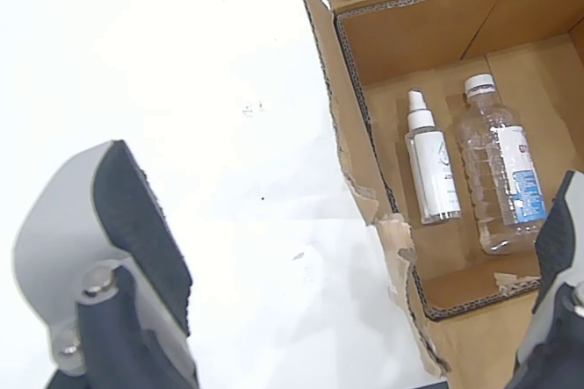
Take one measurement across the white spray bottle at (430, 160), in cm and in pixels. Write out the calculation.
Real size ≈ 13.7 cm
Endpoints: (416, 90), (442, 220)
Size in pixels = √((442 - 416)² + (220 - 90)²) = 133 px
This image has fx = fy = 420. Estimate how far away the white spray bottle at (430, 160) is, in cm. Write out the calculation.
Depth = focal length × real size / size in pixels = 420 × 13.7 / 133 = 43.3 cm
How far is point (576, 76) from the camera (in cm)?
48.4
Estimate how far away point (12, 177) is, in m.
0.433
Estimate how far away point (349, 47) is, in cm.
34.1
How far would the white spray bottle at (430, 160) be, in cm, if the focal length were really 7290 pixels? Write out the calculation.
Depth = focal length × real size / size in pixels = 7290 × 13.7 / 133 = 750.9 cm
